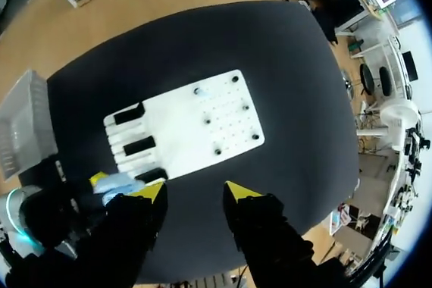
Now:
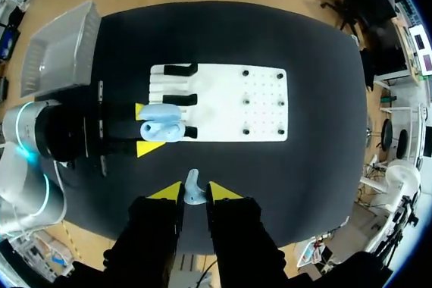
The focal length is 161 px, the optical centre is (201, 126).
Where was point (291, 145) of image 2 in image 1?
[271, 144]
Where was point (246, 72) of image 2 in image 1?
[198, 89]
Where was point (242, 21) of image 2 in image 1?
[178, 35]
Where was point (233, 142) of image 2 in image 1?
[209, 167]
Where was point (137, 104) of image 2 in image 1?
[92, 179]
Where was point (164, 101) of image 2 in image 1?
[127, 152]
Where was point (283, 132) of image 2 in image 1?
[258, 136]
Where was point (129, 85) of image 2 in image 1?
[91, 143]
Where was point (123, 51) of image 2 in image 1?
[75, 111]
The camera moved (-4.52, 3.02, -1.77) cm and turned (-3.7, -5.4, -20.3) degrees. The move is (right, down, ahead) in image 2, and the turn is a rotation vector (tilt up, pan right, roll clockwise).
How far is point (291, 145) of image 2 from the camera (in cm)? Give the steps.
Same point in image 1: (271, 144)
Lens distortion: too large to triangulate
Depth by eye: about 32.3 cm
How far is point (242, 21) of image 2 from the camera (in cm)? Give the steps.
Same point in image 1: (178, 35)
Lens distortion: too large to triangulate
Depth by eye: about 31.3 cm
